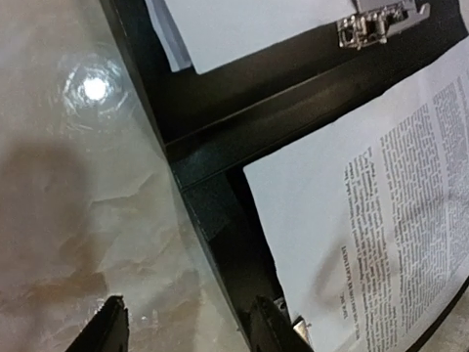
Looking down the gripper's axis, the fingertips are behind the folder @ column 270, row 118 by seven centimetres.
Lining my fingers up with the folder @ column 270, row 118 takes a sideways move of three centimetres right.
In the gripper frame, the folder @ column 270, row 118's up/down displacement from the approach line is four centimetres up.
